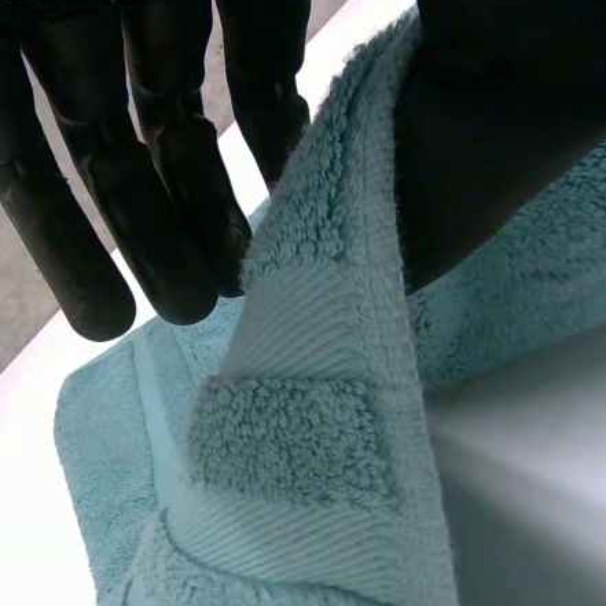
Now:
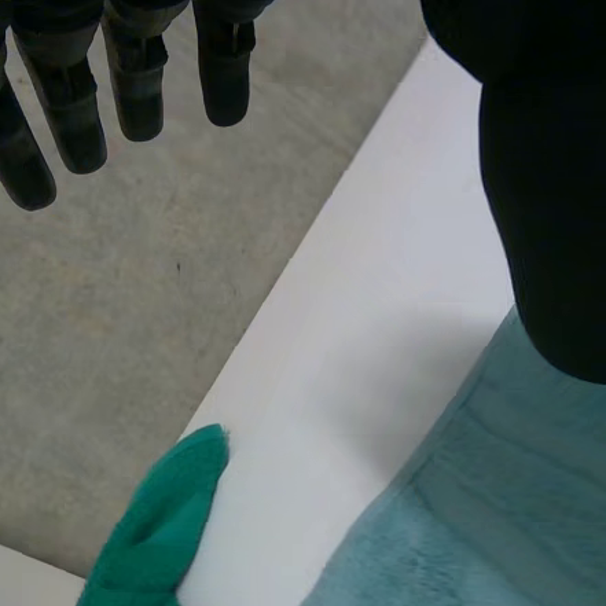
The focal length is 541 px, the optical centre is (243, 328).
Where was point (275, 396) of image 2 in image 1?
[34, 406]
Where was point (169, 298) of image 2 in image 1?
out of view
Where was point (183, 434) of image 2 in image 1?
out of view
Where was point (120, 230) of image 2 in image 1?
out of view
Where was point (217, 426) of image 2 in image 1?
out of view
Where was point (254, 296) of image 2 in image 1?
[41, 313]
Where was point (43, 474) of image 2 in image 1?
out of view
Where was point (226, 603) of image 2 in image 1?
out of view
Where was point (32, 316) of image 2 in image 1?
out of view
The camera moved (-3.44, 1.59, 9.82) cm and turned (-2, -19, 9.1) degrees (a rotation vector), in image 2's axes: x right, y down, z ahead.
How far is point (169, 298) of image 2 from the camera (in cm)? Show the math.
Match in image 1: out of view, so can't triangulate
Depth by eye ≈ 58.1 cm
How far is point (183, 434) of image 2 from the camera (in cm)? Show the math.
Match in image 1: out of view, so can't triangulate
Depth by eye ≈ 60.5 cm
